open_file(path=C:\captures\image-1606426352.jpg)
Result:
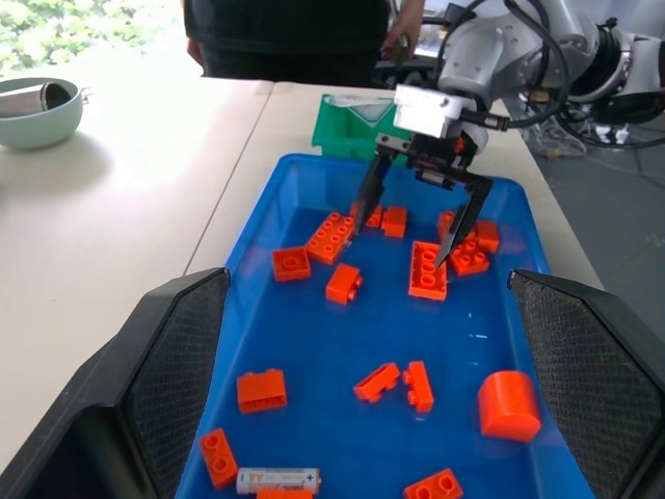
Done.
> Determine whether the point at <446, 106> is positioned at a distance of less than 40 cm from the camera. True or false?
true
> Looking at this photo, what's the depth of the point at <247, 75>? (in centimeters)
84.5 cm.
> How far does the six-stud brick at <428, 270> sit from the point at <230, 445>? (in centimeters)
20.0 cm
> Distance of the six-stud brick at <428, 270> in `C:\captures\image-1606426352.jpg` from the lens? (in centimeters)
Somewhere near 34.3 cm.
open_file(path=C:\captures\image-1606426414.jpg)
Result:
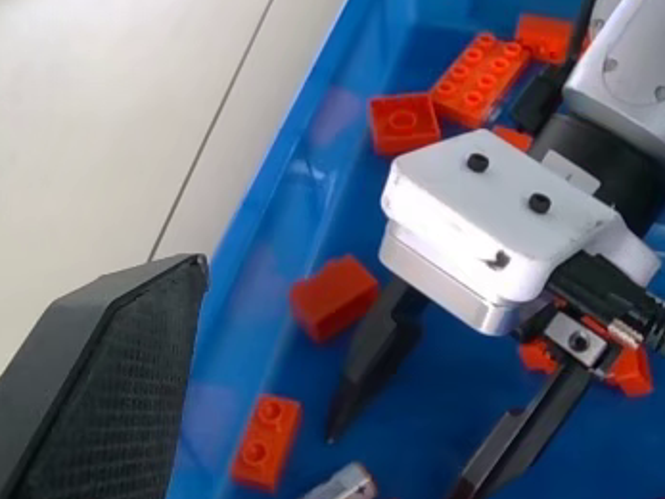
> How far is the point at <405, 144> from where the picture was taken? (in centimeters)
I'd say 33.3 cm.
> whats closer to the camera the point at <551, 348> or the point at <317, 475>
The point at <551, 348>.
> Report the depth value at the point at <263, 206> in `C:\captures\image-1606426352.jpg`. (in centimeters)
The point at <263, 206> in `C:\captures\image-1606426352.jpg` sits about 32.9 cm away.
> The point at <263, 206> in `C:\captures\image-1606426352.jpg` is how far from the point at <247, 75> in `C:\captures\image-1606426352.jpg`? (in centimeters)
I'd say 62.4 cm.
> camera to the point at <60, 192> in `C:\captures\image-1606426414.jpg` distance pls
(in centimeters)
That's 35.1 cm.
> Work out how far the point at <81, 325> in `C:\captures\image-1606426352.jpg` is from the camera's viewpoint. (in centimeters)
Somewhere near 31.7 cm.
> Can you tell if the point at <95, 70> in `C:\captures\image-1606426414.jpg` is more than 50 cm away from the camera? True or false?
false
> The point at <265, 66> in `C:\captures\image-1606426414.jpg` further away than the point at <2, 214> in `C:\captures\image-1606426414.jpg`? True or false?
true
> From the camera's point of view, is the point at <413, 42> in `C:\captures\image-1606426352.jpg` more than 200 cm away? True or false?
false
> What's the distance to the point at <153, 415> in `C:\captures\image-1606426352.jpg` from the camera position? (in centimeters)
Looks like 6.3 cm.
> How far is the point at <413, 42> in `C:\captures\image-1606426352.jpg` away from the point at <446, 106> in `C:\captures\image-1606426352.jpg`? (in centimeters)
Roughly 75.9 cm in a straight line.
